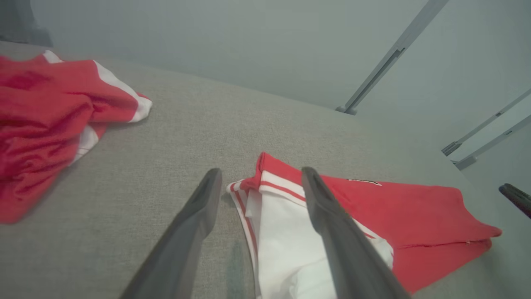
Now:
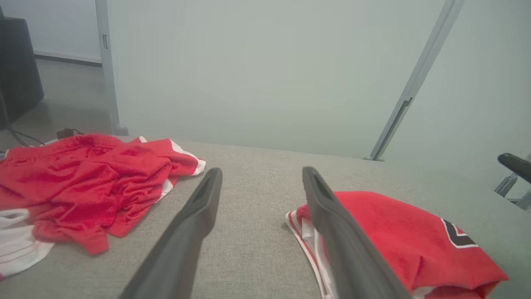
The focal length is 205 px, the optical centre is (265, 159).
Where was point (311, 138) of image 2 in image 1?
[289, 77]
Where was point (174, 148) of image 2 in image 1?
[102, 77]
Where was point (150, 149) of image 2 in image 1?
[53, 79]
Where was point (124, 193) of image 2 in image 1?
[6, 156]
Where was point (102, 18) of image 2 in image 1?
out of view
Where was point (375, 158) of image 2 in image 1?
[349, 108]
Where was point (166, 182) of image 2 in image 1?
[87, 132]
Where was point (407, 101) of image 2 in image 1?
[399, 51]
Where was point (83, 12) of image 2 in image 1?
out of view
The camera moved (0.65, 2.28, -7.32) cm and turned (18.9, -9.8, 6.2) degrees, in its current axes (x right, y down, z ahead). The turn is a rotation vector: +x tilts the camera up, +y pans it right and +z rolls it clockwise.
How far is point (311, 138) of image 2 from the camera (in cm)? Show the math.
In image 1: (289, 77)
Lens distortion: small
Without the rotation = (289, 77) rotated by (-18.9, 9.8, -6.2) degrees = (318, 143)
Disparity in x = 318 - 311 = 7 px, too small to triangulate
Estimated depth ≈ 79.4 cm
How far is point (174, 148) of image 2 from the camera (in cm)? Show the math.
In image 1: (102, 77)
Lens distortion: too large to triangulate
Estimated depth ≈ 31.8 cm
